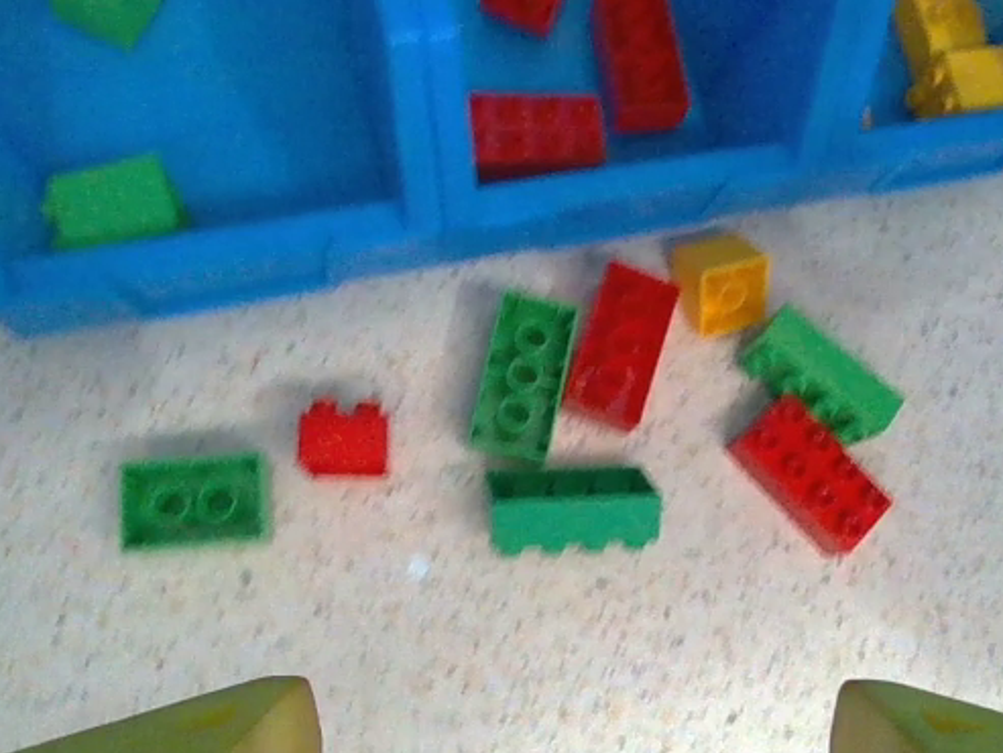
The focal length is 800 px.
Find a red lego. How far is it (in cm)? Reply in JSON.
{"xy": [623, 340], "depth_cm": 32.1}
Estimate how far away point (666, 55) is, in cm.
35.0
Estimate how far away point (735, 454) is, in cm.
33.3
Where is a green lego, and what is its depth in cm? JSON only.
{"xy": [794, 359], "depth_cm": 32.0}
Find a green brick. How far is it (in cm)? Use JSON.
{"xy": [180, 501], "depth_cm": 28.1}
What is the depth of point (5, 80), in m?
0.302
